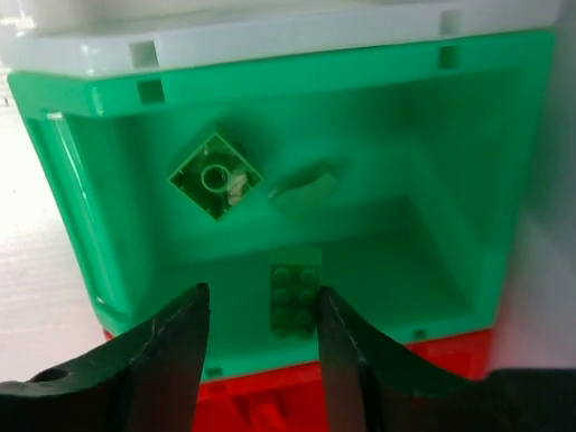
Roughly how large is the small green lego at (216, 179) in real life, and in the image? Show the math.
Actual size: about 3.1 cm
Endpoints: (191, 154), (238, 201)
Size in pixels = sqrt((238 - 191)^2 + (201 - 154)^2) = 66 px
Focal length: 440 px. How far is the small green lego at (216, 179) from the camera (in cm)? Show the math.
Distance from the camera = focal length * actual size / size in pixels = 440 * 3.1 / 66 = 20.7 cm
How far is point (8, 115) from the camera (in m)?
0.194
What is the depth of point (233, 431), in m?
0.273
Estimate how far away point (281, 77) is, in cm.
12.8
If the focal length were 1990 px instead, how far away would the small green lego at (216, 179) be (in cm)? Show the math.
Distance from the camera = focal length * actual size / size in pixels = 1990 * 3.1 / 66 = 93.5 cm
